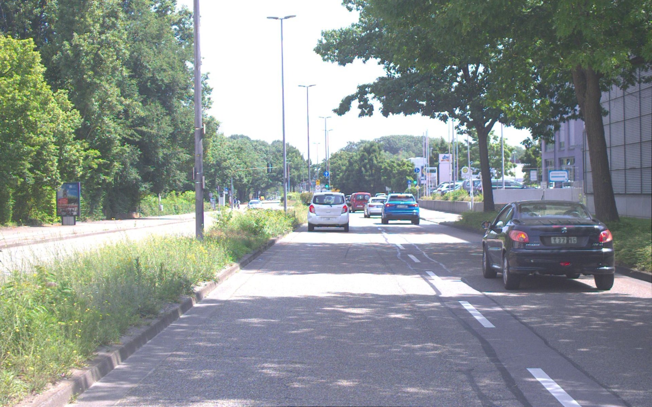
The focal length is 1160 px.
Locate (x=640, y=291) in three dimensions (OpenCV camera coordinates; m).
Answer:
(5.23, 1.51, 19.20)

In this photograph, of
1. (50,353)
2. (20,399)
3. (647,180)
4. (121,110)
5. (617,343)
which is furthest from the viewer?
(121,110)

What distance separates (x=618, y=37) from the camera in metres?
22.4

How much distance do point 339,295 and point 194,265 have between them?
2.33 metres

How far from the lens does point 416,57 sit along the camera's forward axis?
32214 mm

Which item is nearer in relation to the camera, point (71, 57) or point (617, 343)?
point (617, 343)

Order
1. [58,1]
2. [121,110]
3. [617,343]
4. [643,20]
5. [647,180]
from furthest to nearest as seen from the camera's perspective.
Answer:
[58,1]
[121,110]
[647,180]
[643,20]
[617,343]

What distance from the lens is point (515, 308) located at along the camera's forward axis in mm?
16373

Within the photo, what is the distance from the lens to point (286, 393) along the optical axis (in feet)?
29.8

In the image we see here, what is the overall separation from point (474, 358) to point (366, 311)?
14.5 ft

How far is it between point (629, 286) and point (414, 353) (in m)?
9.88

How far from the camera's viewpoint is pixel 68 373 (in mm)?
8585

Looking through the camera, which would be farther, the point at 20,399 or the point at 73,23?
the point at 73,23

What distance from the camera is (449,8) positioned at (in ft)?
85.9

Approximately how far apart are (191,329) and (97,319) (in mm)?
2361

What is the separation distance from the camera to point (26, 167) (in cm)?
5118

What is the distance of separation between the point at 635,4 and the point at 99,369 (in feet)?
51.6

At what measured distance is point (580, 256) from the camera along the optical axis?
16.4m

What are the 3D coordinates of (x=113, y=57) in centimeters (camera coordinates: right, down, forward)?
(-1269, -849, 7019)

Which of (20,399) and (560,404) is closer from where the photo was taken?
(20,399)

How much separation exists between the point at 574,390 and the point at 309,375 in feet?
7.39

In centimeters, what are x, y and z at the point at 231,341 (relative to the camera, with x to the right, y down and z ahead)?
(-97, 149, 1227)

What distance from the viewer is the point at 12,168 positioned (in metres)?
50.9
